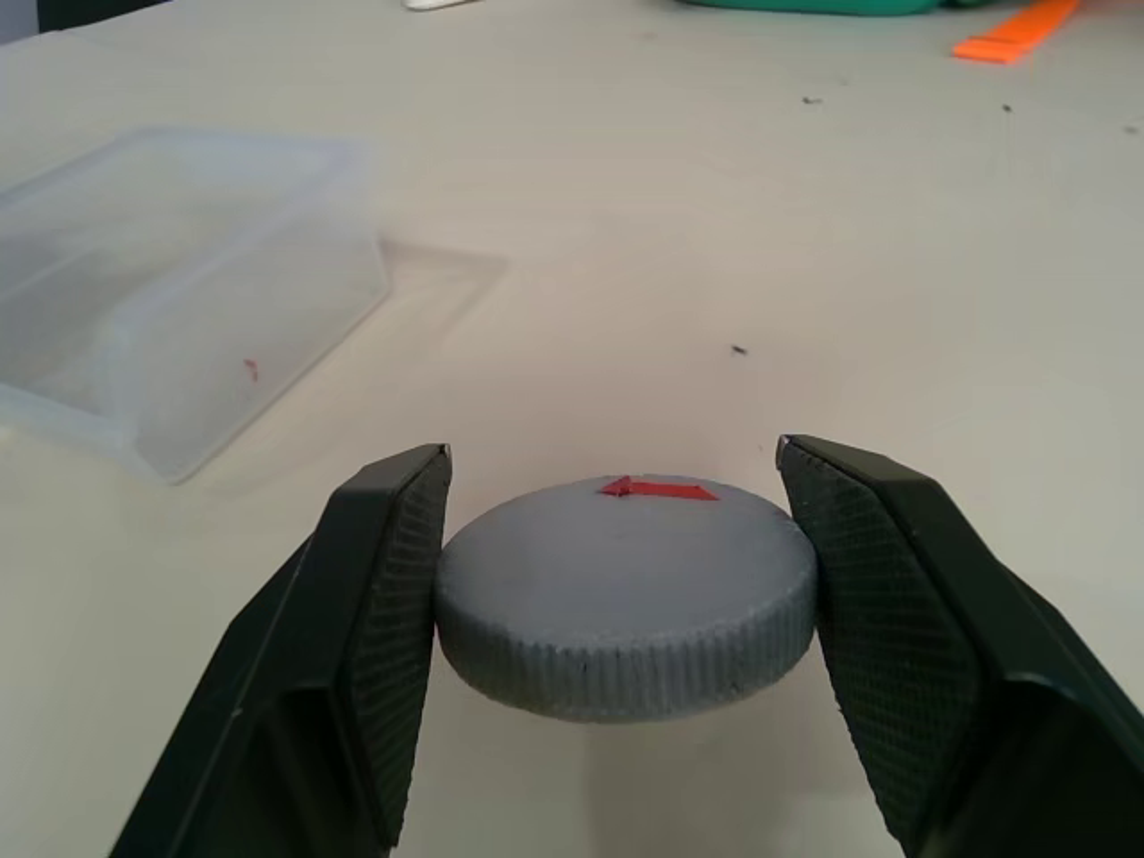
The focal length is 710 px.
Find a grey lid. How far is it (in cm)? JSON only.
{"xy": [626, 588], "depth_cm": 7.7}
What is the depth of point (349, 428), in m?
0.195
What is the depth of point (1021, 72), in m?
0.336
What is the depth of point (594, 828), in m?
0.093
